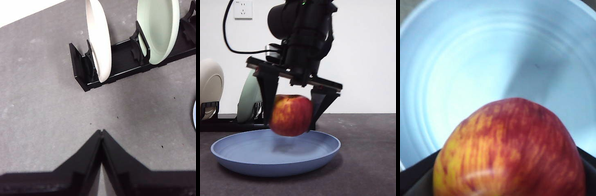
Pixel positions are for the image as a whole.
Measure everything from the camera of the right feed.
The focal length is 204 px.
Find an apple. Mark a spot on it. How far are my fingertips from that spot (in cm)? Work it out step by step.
Where the fingertips would meet: at (512, 147), depth ≈ 13.4 cm
Apple: at (511, 159), depth ≈ 7.2 cm
Ahead = object depth - fingertip depth = 7.2 - 13.4 = -6.2 cm
Right of the fingertips ≈ 0.0 cm
Down from the fingertips ≈ -0.8 cm
Straight-line distance = √(ahead² + right² + down²) = √((-6.2)² + 0.0² + (-0.8)²) = 6.3 cm
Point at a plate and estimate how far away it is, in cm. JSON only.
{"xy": [513, 63], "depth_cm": 16.6}
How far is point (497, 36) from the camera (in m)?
0.162
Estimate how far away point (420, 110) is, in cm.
19.3
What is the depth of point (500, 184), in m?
0.071
